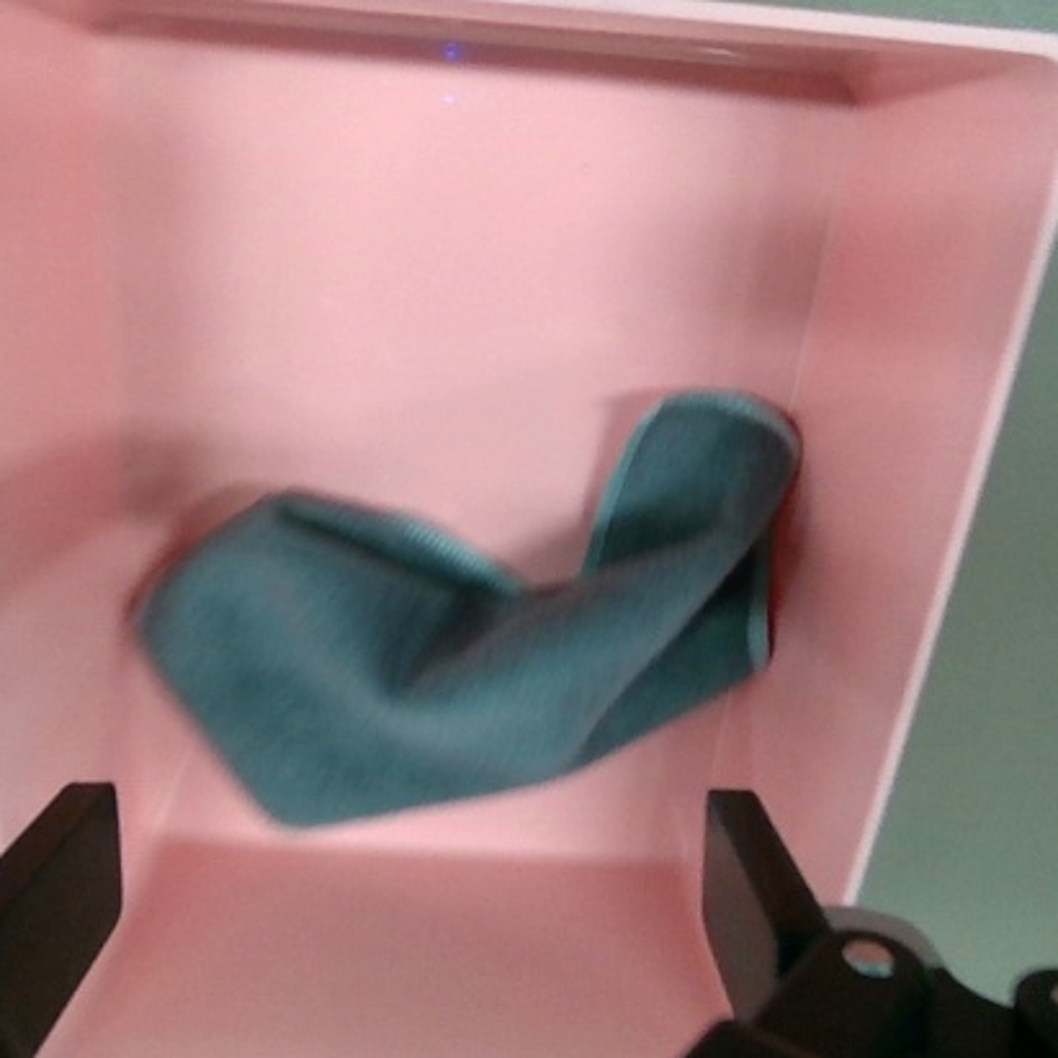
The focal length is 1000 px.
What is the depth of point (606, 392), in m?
0.325
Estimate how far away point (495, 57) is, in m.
0.283
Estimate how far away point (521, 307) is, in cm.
31.3
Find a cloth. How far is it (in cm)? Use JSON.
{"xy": [482, 652], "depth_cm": 31.7}
